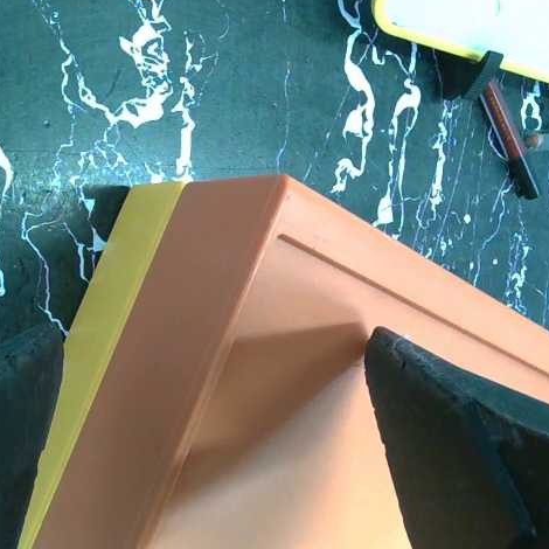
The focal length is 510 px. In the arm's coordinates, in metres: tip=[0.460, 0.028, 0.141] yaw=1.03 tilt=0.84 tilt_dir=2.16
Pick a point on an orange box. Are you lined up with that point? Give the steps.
Orange box: at (318, 327)
Going straight down, the gripper lands at: (211, 333)
Gap right in the picture ≈ 0.019 m
Gap up in the picture ≈ 0.005 m
Picture right, in the arm's axes = (cos(yaw), sin(yaw)) = (cos(1.03), sin(1.03)) = (0.515, 0.857)
Picture up, in the arm's axes = (-sin(yaw), cos(yaw)) = (-0.857, 0.515)
Move = gap right · picture right + gap up · picture up = 0.019 · (0.515, 0.857) + 0.005 · (-0.857, 0.515) = (0.006, 0.019) m
Goal = tip + move = (0.460, 0.028) + (0.006, 0.019) = (0.466, 0.047) m
Distance to move = √(0.006² + 0.019²) = 0.01992 m
Lined up (within 0.02 m)? 0.01992 < 0.02, so yes
